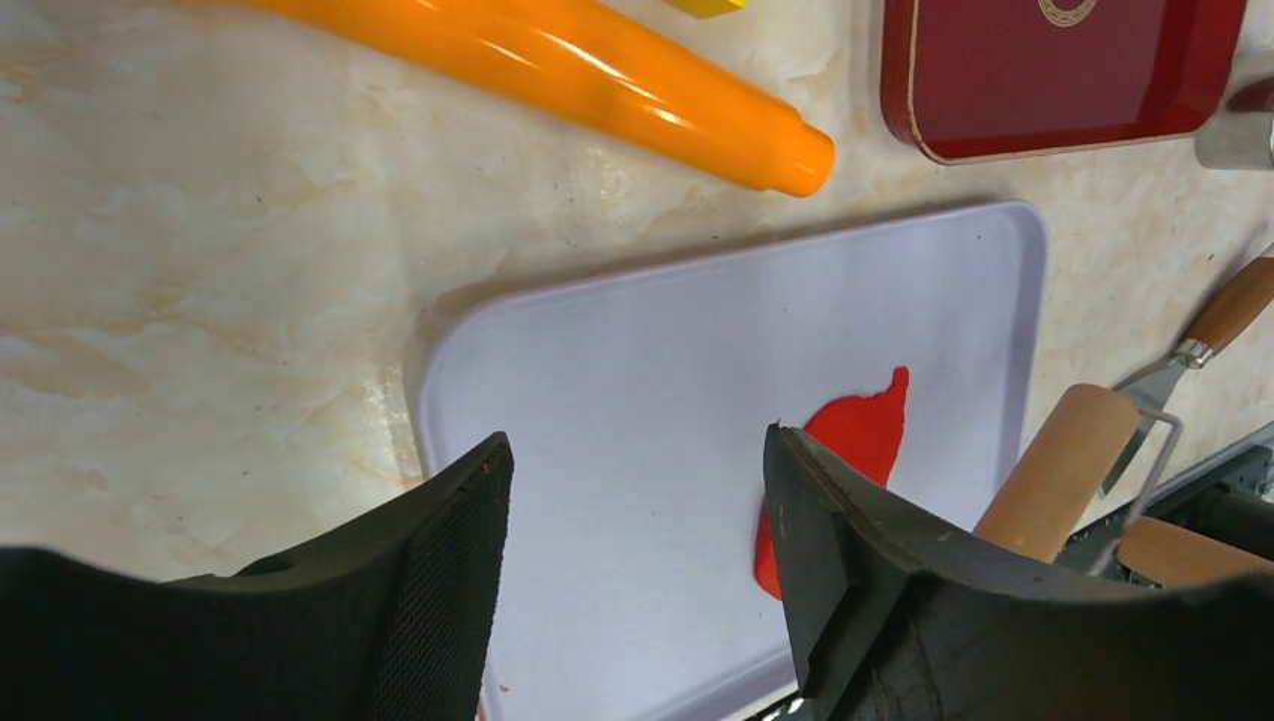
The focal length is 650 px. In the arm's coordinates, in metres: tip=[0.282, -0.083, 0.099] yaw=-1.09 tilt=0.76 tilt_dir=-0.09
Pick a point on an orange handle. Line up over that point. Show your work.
Orange handle: pixel (555, 53)
Where the gripper would land: (534, 361)
Offset right in the picture ≈ -0.002 m
Offset up in the picture ≈ 0.092 m
Picture right, in the arm's axes = (cos(yaw), sin(yaw)) = (cos(-1.09), sin(-1.09)) = (0.462, -0.887)
Picture up, in the arm's axes = (-sin(yaw), cos(yaw)) = (0.887, 0.462)
Move = offset right × picture right + offset up × picture up = -0.002 × (0.462, -0.887) + 0.092 × (0.887, 0.462) = (0.081, 0.044) m
Target = tip + move = (0.282, -0.083) + (0.081, 0.044) = (0.363, -0.039) m
Length of the move = √(0.081² + 0.044²) = 0.092 m
Lined up to begin with (within 0.02 m)? 0.092 ≥ 0.02, so no
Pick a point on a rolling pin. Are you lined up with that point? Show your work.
Rolling pin: pixel (1032, 514)
Where the gripper would land: (534, 361)
Offset right in the picture ≈ 0.186 m
Offset up in the picture ≈ -0.070 m
Picture right, in the arm's axes = (cos(yaw), sin(yaw)) = (cos(-1.09), sin(-1.09)) = (0.462, -0.887)
Picture up, in the arm's axes = (-sin(yaw), cos(yaw)) = (0.887, 0.462)
Move = offset right × picture right + offset up × picture up = 0.186 × (0.462, -0.887) + (-0.070) × (0.887, 0.462) = (0.024, -0.197) m
Target = tip + move = (0.282, -0.083) + (0.024, -0.197) = (0.306, -0.280) m
Length of the move = √(0.024² + (-0.197)²) = 0.198 m
Lined up (within 0.02 m)? 0.198 ≥ 0.02, so no
